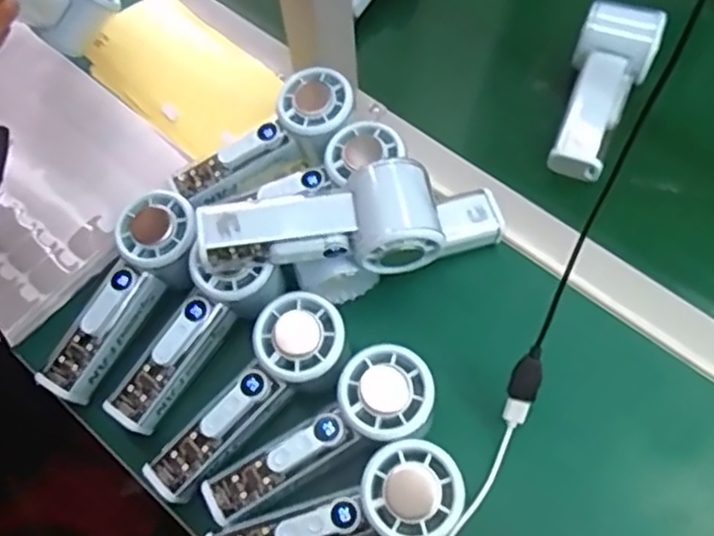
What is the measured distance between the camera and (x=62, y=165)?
54.9cm

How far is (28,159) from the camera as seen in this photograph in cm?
54.6

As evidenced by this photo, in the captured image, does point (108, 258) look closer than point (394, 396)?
No

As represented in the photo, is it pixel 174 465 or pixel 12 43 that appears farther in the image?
pixel 12 43

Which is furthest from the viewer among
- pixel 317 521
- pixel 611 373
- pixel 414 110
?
pixel 414 110

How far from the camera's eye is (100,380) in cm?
45.9

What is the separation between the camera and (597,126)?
1.721ft

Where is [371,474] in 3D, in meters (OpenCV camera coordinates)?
(0.008, 0.119, 0.380)

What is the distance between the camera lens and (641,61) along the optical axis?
52.6 centimetres

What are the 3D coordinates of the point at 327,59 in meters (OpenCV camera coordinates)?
(-0.022, -0.157, 0.499)

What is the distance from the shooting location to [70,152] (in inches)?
21.75

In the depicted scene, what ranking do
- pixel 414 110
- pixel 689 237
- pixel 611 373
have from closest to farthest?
pixel 611 373, pixel 689 237, pixel 414 110

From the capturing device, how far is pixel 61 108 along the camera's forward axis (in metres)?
0.558

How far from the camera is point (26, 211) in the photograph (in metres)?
0.520

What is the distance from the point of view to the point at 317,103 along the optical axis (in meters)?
0.489

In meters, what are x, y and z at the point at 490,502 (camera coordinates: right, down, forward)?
(0.119, 0.208, 0.590)

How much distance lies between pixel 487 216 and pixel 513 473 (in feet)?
0.804

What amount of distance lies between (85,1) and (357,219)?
313 mm

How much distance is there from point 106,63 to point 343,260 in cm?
31.3

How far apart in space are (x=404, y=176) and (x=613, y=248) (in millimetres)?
506

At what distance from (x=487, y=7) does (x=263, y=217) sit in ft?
1.792

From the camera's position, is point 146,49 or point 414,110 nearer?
point 146,49

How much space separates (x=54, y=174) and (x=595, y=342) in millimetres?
469
